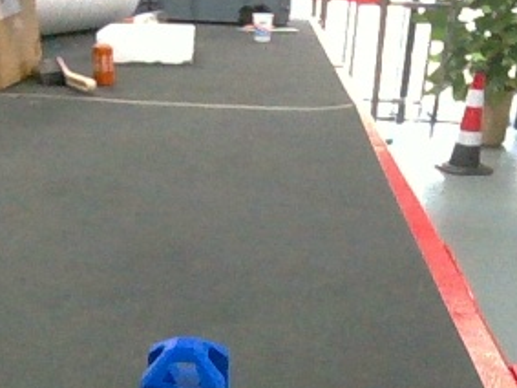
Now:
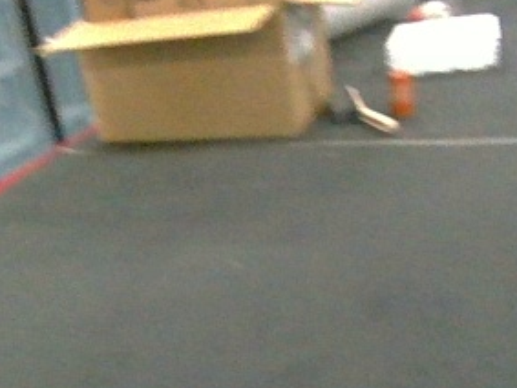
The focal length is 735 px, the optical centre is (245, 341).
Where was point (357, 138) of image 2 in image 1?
[60, 94]
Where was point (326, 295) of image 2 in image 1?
[10, 181]
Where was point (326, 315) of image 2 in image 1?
[8, 192]
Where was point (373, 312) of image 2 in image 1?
[52, 190]
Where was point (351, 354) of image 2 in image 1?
[27, 213]
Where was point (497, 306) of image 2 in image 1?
[158, 190]
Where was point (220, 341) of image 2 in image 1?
out of view
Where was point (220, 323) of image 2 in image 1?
out of view
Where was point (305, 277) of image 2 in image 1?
out of view
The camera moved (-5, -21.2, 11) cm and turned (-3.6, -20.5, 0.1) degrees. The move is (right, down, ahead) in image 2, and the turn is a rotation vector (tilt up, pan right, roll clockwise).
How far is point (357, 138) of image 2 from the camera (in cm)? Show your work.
In image 1: (60, 94)
Lens distortion: small
Corrected for the turn = (60, 94) rotated by (3.6, 20.5, -0.1) degrees = (326, 48)
Shift in y = 48 - 138 = -90 px
Pixels from centre = 48 - 341 = -293 px
Depth = (focal length · move down - pixels from centre · move ahead) / shift = (735 · (-21.2) - (-293) · 11) / (-90) = (-15582 - (-3223)) / (-90) = -12359 / (-90) = 137.3 cm
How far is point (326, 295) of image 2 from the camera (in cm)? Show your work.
In image 1: (10, 181)
Lens distortion: small
Corrected for the turn = (10, 181) rotated by (3.6, 20.5, -0.1) degrees = (279, 140)
Shift in y = 140 - 295 = -155 px
Pixels from centre = 140 - 341 = -201 px
Depth = (focal length · move down - pixels from centre · move ahead) / shift = (735 · (-21.2) - (-201) · 11) / (-155) = (-15582 - (-2211)) / (-155) = -13371 / (-155) = 86.3 cm
